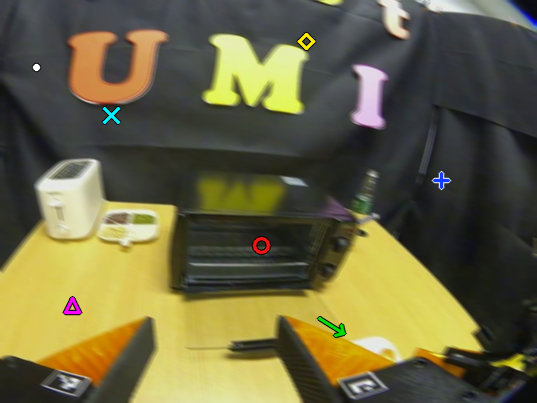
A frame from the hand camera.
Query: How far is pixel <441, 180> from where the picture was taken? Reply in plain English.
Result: The estimated depth of pixel <441, 180> from the camera is 97.5 cm.
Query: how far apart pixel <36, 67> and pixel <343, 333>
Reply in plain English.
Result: Measured point to point, pixel <36, 67> and pixel <343, 333> are 111.0 cm apart.
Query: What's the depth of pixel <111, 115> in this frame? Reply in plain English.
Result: The distance from the camera to pixel <111, 115> is 62.9 cm.
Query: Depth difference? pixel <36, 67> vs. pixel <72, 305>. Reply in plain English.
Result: Depth-wise, pixel <36, 67> exceeds pixel <72, 305> by 12.8 cm.
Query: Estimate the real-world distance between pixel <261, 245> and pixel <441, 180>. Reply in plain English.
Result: A string stretched from pixel <261, 245> to pixel <441, 180> would measure 93.6 cm.
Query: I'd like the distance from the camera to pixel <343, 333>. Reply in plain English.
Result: Relative to the camera, pixel <343, 333> sits at a depth of 40.9 cm.
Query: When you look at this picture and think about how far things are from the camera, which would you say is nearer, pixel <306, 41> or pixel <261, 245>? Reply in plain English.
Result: Of pixel <306, 41> and pixel <261, 245>, the camera is closer to pixel <261, 245>.
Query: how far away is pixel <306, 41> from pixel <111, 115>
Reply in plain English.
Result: Pixel <111, 115> and pixel <306, 41> sit about 70.2 cm from each other.
